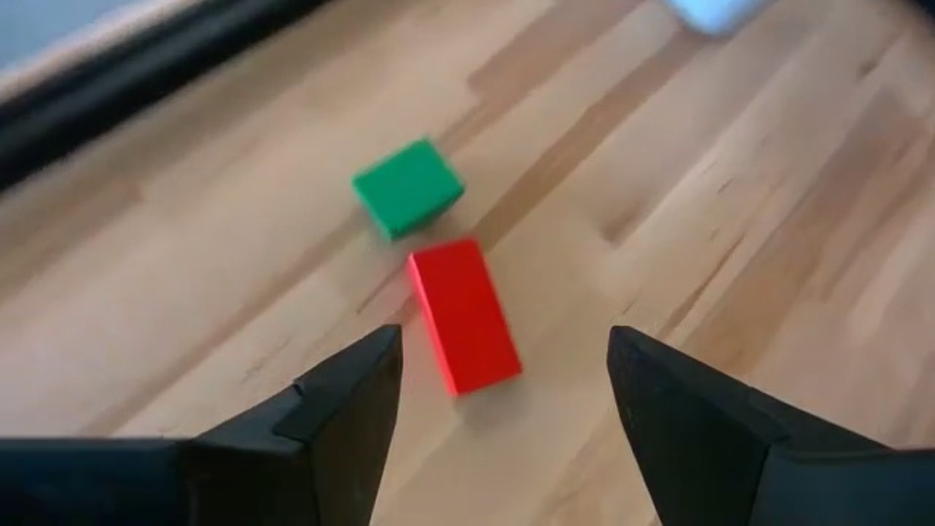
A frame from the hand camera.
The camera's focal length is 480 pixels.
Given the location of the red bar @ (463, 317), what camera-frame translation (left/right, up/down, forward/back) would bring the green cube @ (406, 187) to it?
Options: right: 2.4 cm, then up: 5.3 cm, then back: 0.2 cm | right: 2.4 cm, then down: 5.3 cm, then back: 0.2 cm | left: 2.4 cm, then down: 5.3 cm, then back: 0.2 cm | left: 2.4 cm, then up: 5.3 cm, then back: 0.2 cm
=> right: 2.4 cm, then down: 5.3 cm, then back: 0.2 cm
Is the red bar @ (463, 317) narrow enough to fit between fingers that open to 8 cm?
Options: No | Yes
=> Yes
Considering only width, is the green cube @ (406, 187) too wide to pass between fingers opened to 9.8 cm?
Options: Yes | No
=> No
